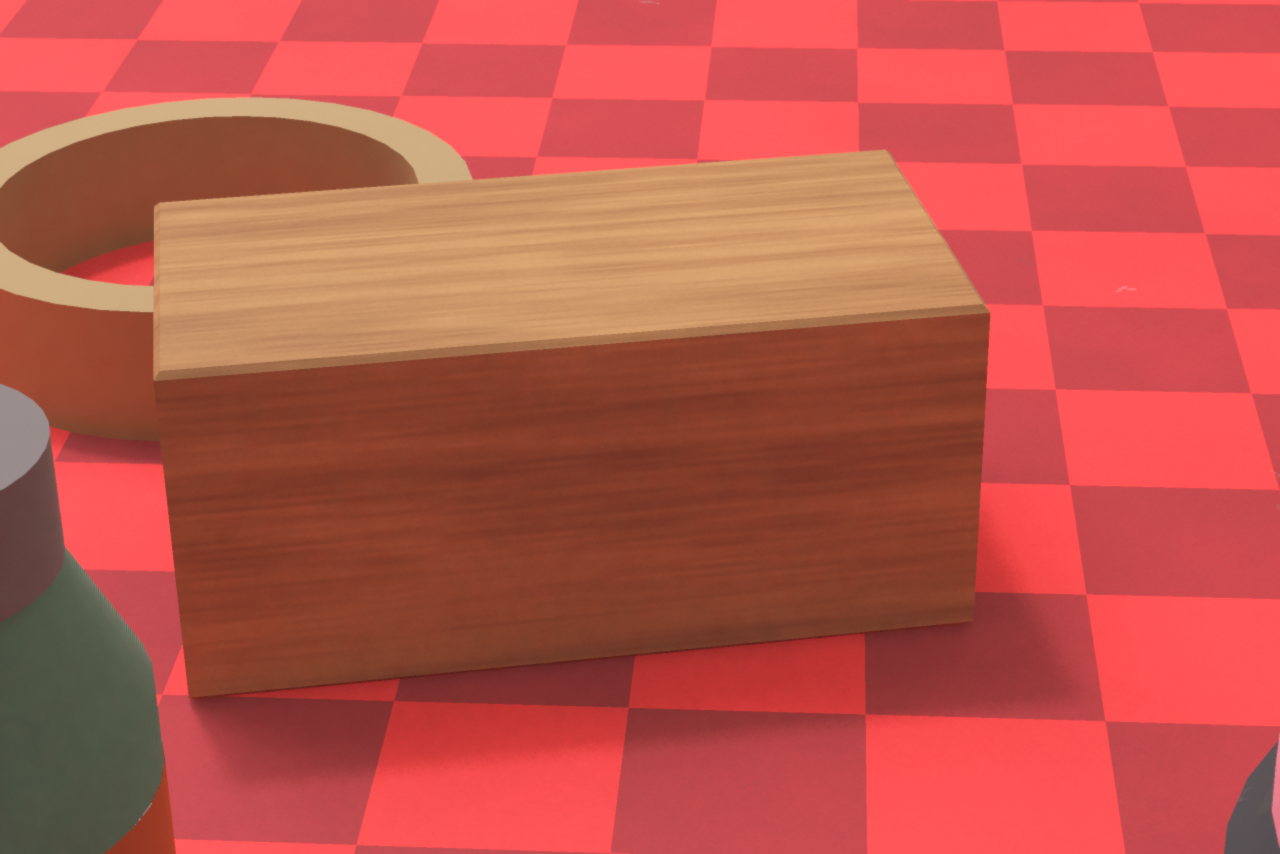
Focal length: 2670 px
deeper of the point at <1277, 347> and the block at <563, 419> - The point at <1277, 347>
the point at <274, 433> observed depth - 14 in
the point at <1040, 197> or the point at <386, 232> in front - The point at <386, 232>
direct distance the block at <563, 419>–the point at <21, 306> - 5 in
